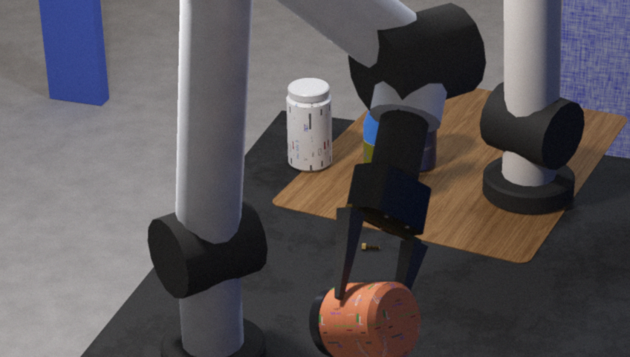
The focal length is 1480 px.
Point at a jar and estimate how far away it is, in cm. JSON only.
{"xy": [365, 320], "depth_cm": 147.8}
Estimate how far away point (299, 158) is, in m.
2.348
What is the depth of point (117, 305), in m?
3.170
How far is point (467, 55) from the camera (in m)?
1.596
